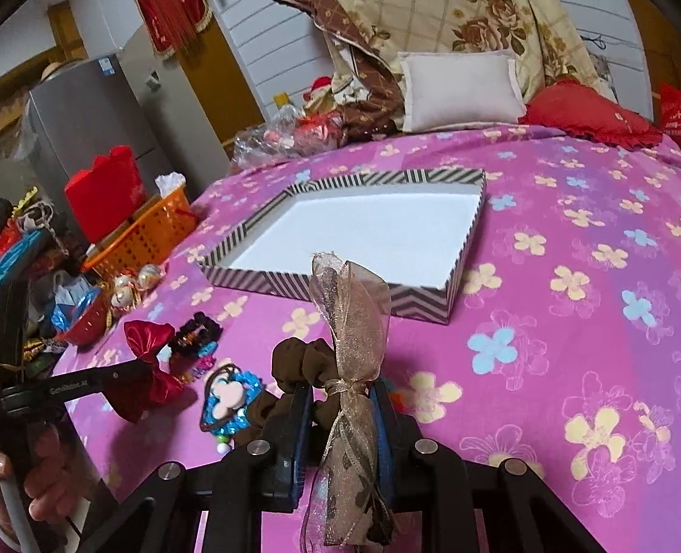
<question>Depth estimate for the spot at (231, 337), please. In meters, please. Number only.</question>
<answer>0.286</answer>
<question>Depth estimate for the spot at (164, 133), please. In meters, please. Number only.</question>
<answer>1.483</answer>
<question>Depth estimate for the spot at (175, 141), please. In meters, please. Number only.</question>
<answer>1.507</answer>
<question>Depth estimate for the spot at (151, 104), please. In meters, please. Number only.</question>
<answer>1.357</answer>
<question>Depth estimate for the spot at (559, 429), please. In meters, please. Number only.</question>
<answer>0.118</answer>
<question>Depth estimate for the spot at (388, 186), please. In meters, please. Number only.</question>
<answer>0.406</answer>
